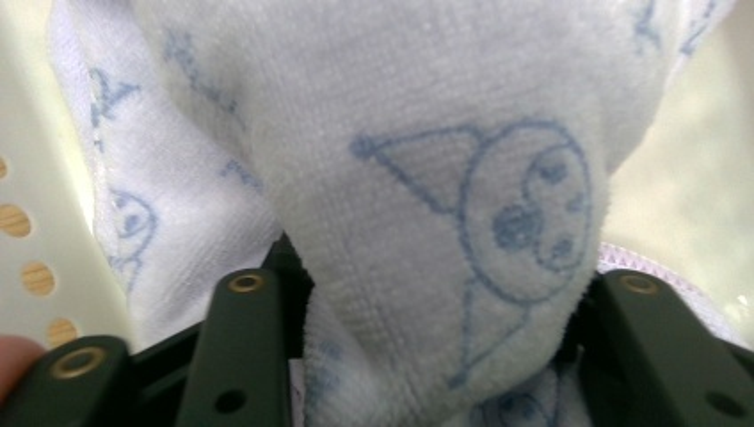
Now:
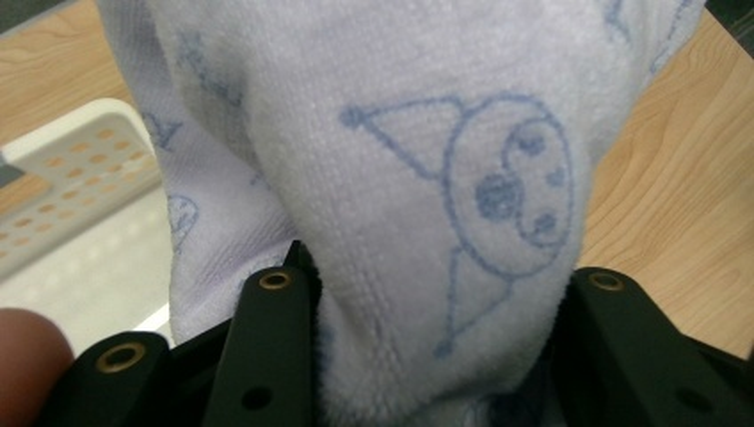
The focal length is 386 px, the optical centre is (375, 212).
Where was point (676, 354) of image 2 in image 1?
on the gripper
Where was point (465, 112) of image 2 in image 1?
moved
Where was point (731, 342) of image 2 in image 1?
out of view
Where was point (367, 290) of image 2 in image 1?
moved
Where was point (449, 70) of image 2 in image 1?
moved
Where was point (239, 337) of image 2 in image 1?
on the gripper
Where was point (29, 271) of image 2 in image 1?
out of view
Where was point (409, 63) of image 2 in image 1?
moved
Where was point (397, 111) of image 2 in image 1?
moved
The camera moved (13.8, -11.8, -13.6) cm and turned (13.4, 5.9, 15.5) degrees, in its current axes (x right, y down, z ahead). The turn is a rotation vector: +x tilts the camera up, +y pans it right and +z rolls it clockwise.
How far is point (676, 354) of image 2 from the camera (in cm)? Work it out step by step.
Same point in image 1: it moves with the camera, so can't triangulate
Estimated depth ≈ 5.8 cm
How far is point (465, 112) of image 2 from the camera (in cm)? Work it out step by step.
Same point in image 1: it moved, so can't triangulate
Estimated depth ≈ 5.5 cm
